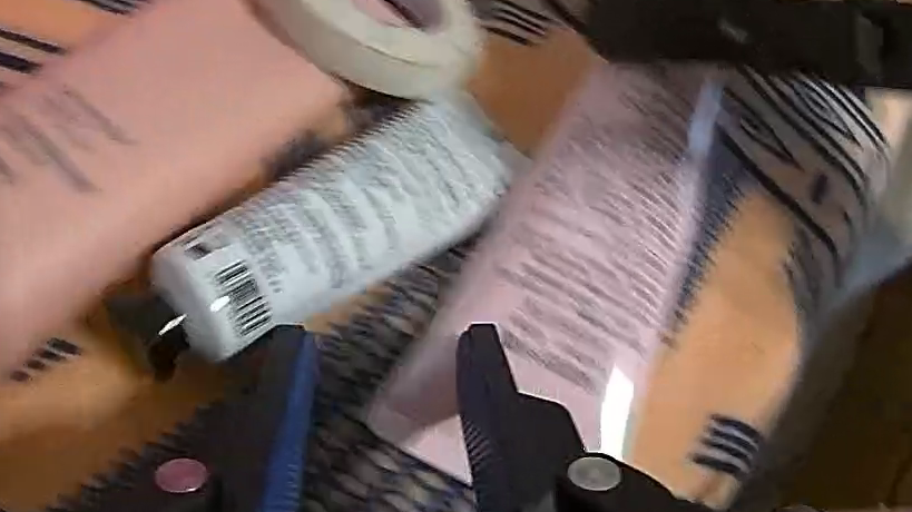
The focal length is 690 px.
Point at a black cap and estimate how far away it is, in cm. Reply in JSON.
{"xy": [146, 318], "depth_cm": 11.2}
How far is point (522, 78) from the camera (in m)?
0.188
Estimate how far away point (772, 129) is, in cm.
20.4
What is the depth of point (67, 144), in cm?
11.6
